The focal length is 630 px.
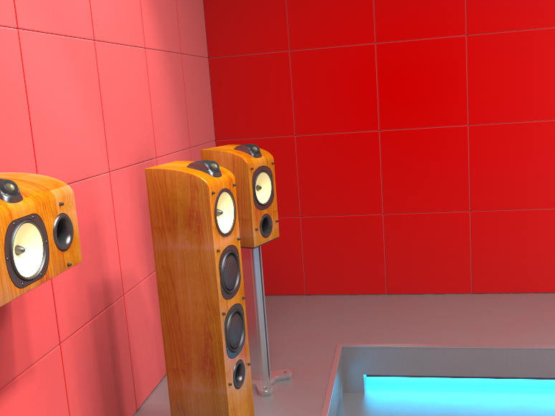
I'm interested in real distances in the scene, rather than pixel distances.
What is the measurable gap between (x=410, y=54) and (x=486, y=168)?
2.56 feet

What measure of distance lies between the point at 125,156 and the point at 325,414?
1313mm

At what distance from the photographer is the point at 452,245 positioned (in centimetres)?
376

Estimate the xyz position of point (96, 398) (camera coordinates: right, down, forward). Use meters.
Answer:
(-0.65, 0.69, 2.29)

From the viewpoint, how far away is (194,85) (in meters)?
3.54

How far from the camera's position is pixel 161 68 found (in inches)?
120

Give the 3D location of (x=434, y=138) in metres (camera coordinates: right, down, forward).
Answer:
(0.91, -0.40, 3.67)

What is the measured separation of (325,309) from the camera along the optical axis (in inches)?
146

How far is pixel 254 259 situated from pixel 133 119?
2.59 ft

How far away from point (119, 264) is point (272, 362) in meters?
0.93

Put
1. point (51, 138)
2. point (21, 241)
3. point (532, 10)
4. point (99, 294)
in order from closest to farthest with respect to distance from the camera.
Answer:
point (21, 241)
point (51, 138)
point (99, 294)
point (532, 10)

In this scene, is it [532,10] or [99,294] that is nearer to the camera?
[99,294]

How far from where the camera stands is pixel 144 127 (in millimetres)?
2809

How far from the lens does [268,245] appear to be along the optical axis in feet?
13.0

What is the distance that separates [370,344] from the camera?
10.3ft

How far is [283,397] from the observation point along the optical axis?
2.67 metres

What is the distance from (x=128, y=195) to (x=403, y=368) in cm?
157

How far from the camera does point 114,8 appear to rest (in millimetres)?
2547

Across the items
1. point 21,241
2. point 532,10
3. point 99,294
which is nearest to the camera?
point 21,241

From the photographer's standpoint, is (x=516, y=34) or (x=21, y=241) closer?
(x=21, y=241)

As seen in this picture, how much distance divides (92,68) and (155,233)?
71cm

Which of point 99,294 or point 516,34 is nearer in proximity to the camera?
point 99,294

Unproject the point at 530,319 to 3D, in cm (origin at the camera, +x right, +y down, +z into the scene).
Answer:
(132, 58, 334)
